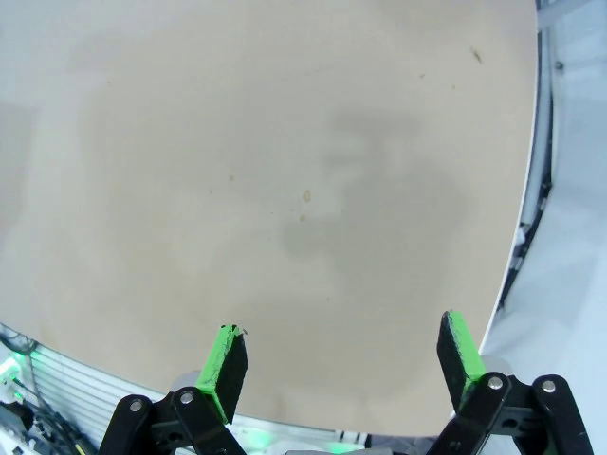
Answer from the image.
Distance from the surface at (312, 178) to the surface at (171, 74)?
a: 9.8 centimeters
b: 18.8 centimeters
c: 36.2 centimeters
b
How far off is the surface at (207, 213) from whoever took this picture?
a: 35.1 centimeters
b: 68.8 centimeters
a
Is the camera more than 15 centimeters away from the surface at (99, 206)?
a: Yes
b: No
a
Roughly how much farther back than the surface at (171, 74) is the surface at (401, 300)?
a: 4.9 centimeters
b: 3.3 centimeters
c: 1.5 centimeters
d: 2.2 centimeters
a
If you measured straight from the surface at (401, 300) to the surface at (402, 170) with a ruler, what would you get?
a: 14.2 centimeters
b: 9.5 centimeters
a
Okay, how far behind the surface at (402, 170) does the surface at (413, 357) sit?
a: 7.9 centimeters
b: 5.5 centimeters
b
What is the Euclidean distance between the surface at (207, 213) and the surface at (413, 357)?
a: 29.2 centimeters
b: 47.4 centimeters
a
